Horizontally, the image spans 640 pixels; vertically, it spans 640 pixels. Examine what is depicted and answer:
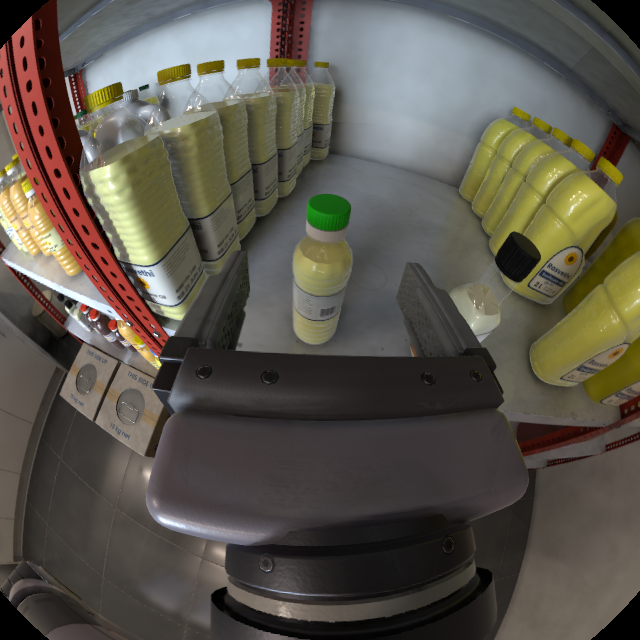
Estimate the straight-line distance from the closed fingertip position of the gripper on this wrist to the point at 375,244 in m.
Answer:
0.261

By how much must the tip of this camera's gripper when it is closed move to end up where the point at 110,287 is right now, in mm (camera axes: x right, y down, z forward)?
(-248, -10, 70)

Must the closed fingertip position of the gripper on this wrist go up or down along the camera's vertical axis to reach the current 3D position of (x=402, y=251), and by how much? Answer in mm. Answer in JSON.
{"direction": "up", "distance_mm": 82}

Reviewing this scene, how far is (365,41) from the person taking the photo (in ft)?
1.042

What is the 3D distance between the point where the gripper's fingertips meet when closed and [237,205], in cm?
22.9

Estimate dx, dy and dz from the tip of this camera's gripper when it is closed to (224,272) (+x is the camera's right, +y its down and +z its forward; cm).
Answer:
(-5.1, 0.4, -3.4)

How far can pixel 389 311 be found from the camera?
311 mm

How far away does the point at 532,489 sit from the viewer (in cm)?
103.6

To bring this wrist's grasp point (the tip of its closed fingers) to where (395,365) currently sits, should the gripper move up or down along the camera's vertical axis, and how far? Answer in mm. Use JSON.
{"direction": "down", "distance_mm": 40}

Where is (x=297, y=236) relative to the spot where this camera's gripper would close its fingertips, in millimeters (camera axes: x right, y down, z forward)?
(-39, -101, 224)

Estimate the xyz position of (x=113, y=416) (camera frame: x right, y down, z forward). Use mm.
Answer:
(-647, 302, 564)

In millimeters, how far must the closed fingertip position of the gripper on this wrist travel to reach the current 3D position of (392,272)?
226

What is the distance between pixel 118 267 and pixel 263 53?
26.00 inches

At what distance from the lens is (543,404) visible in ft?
0.816

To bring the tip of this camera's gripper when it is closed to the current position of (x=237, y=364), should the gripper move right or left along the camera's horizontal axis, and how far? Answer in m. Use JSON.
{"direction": "left", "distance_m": 0.026}

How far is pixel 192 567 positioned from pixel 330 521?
1.610 metres

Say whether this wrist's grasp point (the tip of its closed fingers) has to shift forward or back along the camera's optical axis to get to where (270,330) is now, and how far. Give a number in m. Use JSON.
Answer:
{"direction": "forward", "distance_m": 0.131}

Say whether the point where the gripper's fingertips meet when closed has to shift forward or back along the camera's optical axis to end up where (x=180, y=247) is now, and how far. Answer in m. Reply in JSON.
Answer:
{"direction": "forward", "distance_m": 0.066}

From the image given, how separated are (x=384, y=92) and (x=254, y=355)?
0.691m

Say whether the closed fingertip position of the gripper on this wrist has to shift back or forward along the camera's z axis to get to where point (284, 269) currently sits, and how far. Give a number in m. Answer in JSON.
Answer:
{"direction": "forward", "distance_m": 0.183}
